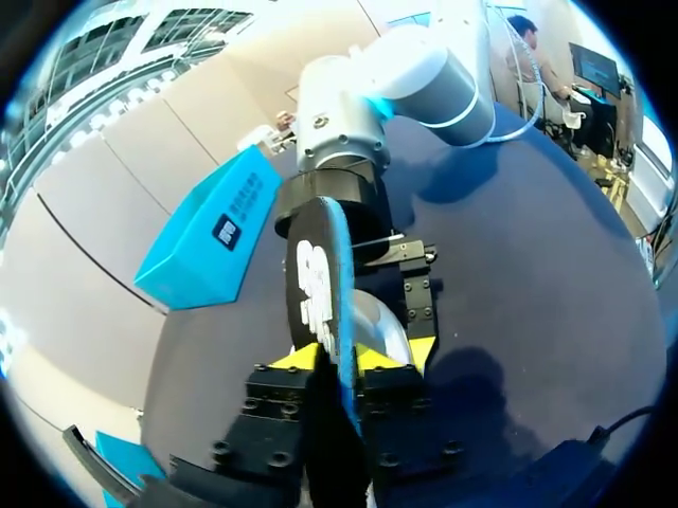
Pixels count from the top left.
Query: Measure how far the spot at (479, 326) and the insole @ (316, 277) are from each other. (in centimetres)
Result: around 16.5 centimetres
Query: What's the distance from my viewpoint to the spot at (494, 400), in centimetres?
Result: around 12.5 centimetres
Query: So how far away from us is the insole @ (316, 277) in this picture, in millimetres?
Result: around 109 millimetres
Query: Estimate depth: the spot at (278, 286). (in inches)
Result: around 13.0 inches
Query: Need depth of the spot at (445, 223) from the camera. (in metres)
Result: around 0.258 metres
